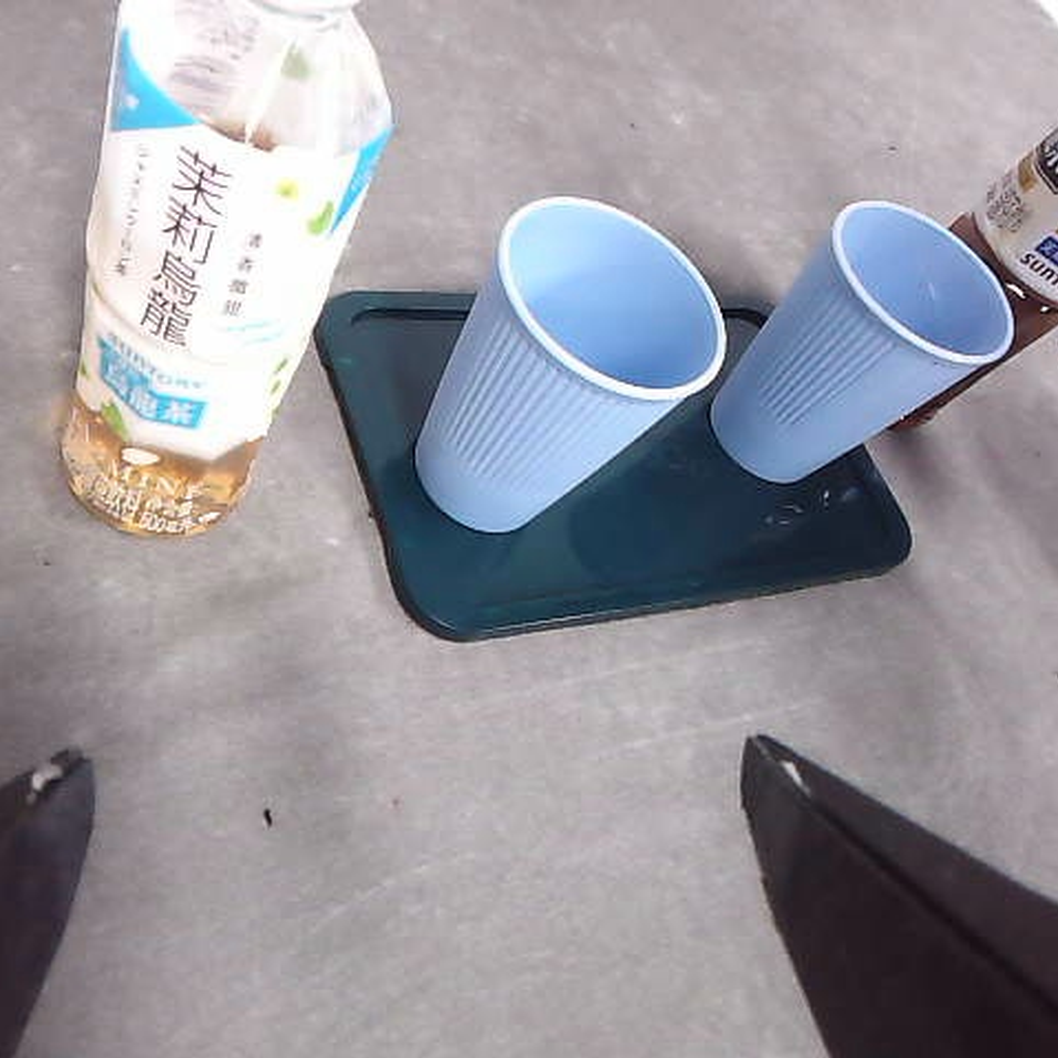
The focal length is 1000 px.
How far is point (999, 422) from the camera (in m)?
0.571
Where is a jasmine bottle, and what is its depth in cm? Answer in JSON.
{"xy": [219, 246], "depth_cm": 23.1}
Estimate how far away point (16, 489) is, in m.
0.338
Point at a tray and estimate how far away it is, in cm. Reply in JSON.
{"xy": [626, 531], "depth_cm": 42.3}
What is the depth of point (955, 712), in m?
0.445
